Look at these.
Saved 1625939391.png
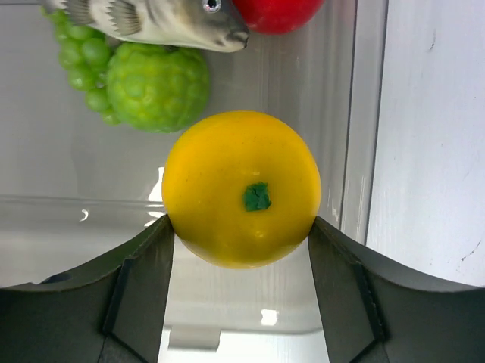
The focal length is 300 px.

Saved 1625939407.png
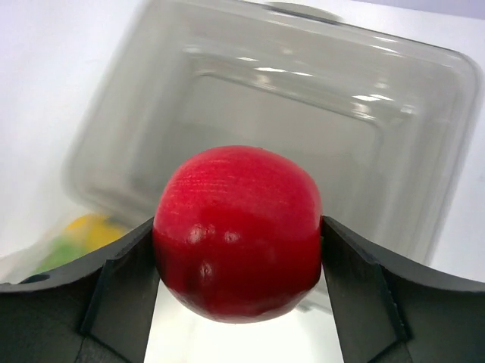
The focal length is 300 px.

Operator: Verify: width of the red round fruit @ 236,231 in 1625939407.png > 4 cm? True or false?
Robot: true
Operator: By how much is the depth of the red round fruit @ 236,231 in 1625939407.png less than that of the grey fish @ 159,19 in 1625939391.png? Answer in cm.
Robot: 7.1 cm
